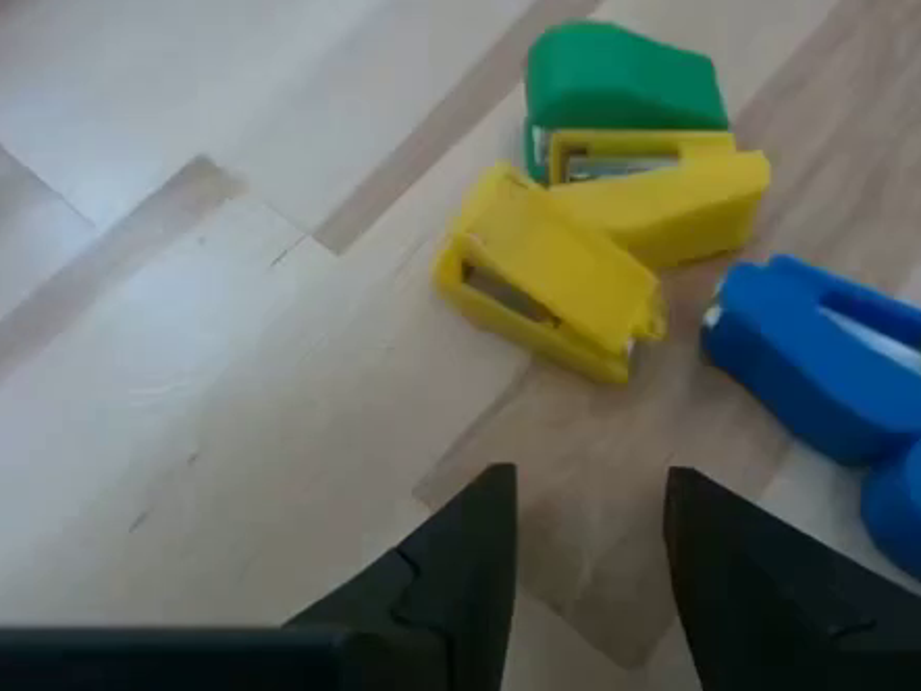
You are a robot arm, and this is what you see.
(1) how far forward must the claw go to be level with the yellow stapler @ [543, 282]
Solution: about 1.2 centimetres
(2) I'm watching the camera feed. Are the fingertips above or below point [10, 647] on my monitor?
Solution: above
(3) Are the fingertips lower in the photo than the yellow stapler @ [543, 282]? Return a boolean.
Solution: true
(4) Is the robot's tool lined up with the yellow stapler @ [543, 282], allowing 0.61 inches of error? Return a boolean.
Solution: false
